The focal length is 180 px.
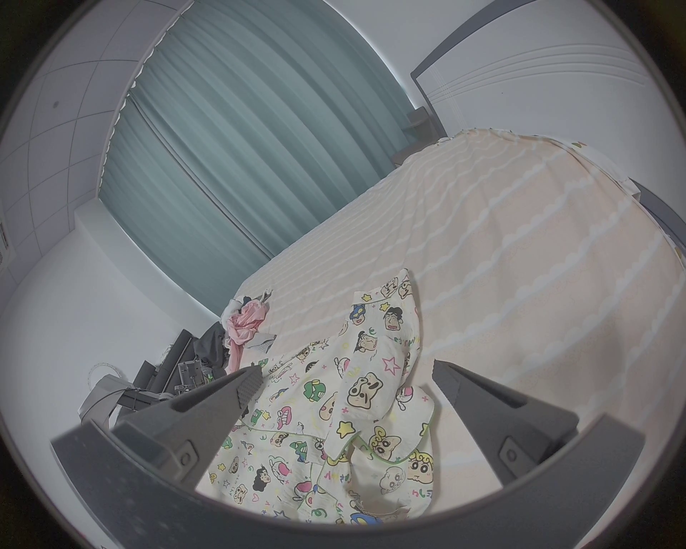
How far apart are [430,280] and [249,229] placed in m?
1.686

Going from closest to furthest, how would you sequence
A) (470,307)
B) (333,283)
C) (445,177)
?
(470,307) < (445,177) < (333,283)

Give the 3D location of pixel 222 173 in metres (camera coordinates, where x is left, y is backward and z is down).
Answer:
(1.020, -1.275, -0.855)

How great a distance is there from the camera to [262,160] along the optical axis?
1.224 meters

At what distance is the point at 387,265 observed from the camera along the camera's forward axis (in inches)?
18.01

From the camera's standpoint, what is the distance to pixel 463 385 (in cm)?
6.1

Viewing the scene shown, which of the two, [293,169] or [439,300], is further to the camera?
[293,169]

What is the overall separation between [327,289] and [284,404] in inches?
13.46

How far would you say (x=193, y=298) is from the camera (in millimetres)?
2197

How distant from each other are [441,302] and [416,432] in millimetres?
199

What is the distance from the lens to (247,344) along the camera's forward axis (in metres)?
0.651

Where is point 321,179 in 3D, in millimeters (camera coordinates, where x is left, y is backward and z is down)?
(162, -1323, -732)

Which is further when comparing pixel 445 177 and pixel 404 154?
pixel 404 154

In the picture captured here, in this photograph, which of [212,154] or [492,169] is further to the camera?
[212,154]

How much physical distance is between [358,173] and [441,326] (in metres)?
1.341

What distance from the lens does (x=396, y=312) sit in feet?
1.091

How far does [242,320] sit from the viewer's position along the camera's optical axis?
0.697 m

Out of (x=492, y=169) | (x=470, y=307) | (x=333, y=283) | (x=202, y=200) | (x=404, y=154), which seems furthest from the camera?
(x=202, y=200)

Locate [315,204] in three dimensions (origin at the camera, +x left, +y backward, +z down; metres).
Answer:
(0.219, -1.446, -0.576)

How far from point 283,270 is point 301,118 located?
1079 mm

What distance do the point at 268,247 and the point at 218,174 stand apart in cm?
81.2

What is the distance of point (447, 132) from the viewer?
2.600 ft

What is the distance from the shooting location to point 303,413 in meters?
0.299
